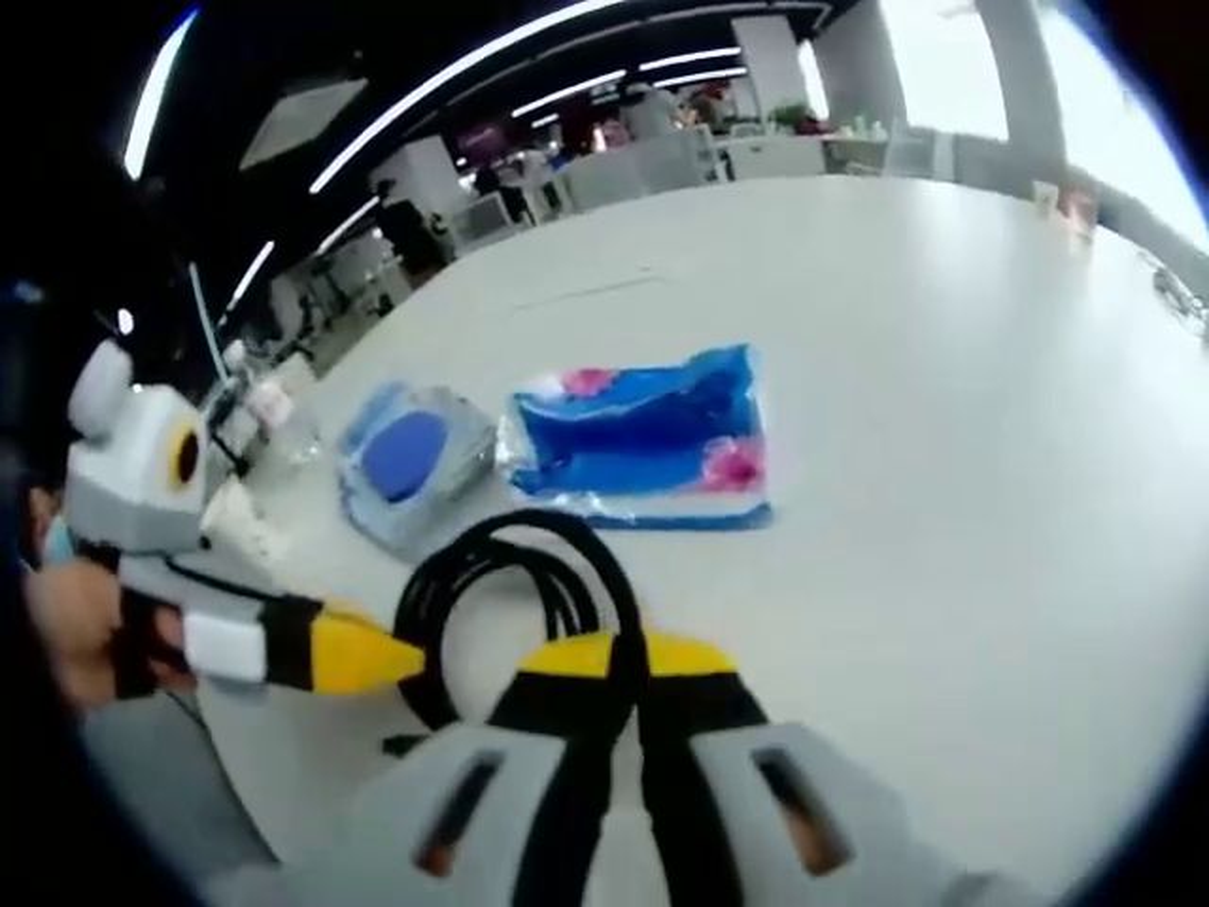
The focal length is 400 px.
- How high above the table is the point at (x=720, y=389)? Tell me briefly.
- It's 0.030 m up.
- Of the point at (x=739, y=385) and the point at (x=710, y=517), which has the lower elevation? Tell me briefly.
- The point at (x=710, y=517) is lower.
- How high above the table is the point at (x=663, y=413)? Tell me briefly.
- It's 0.023 m up.
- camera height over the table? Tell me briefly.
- It's 0.138 m up.
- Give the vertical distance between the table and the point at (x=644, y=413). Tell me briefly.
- Its height is 0.025 m.
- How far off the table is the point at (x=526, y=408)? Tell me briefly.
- It's 0.032 m up.
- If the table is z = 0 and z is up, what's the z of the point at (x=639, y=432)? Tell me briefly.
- It's 0.016 m up.
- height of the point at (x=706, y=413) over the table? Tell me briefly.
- Its height is 0.020 m.
